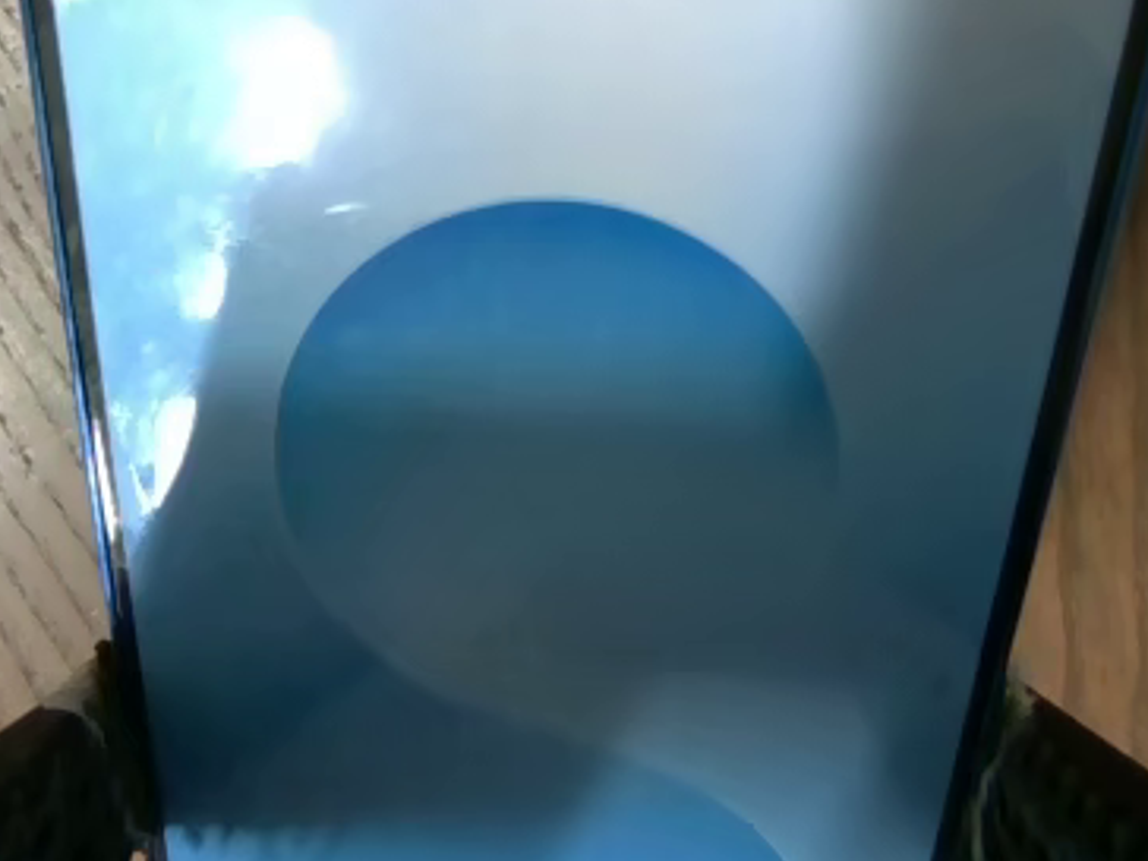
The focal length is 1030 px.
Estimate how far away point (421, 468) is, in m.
0.084
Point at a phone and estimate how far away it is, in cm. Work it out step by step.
Location: (600, 383)
Edge pixels: (77, 381), (1073, 381)
Span in the image = 1073 − 77 = 996 px
Real span ≈ 8.0 cm
Depth = focal length × real span / span in the image = 1030 × 8.0 / 996 = 8.3 cm
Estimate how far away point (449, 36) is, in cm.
7.3
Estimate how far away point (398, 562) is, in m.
0.087
